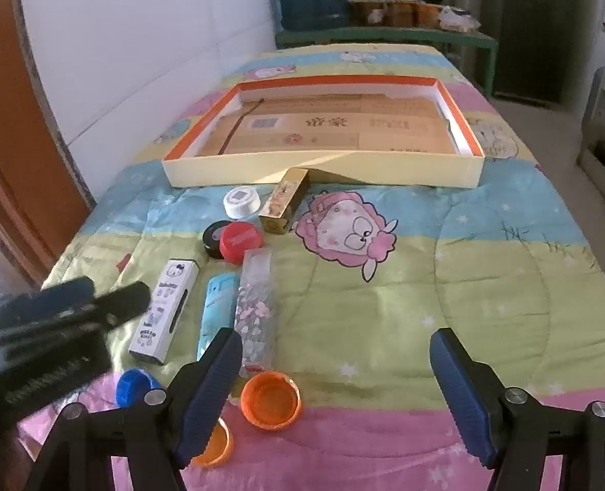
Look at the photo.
In three-dimensional space, how far apart are point x=532, y=116 and point x=375, y=320, in cm?

208.1 cm

Estimate the real-world distance between point x=143, y=217 and point x=467, y=239. Use cm.

28.1 cm

Find the depth of point x=143, y=217. Use cm.

27.6 cm

